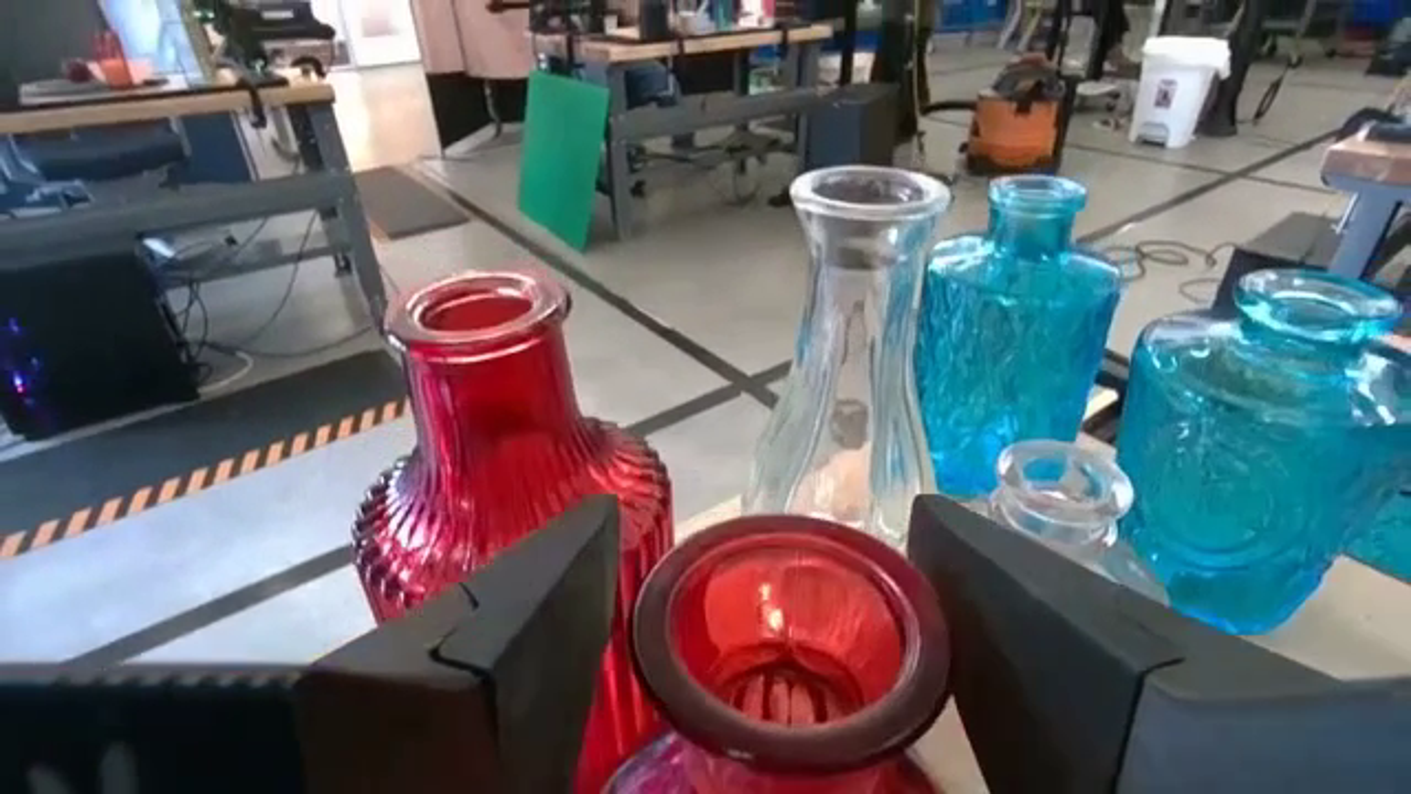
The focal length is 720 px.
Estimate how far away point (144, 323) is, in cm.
215.0
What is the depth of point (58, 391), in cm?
208.8
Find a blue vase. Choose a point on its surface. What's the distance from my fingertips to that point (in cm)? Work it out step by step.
Where the fingertips would meet: at (776, 528), depth ≈ 11.0 cm
Blue vase: at (1266, 415), depth ≈ 17.4 cm
Forward = object depth − fingertip depth = 17.4 − 11.0 = 6.4 cm
Right of the fingertips ≈ 12.7 cm
Down from the fingertips ≈ -1.6 cm
Distance = √(forward² + right² + down²) = √(6.4² + 12.7² + (-1.6)²) = 14.3 cm
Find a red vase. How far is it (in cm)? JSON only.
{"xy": [512, 455], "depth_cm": 11.8}
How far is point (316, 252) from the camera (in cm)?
277.8
